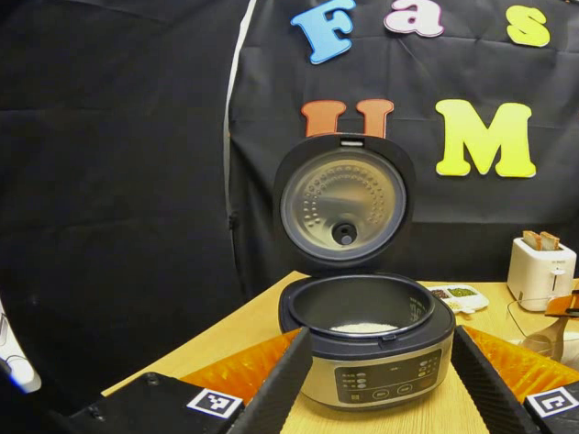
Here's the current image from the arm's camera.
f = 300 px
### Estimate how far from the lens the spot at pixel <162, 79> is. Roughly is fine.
84 cm

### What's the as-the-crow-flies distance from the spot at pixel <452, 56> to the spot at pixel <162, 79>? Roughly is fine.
103 cm

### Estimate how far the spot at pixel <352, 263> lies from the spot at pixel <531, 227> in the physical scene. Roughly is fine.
71 cm

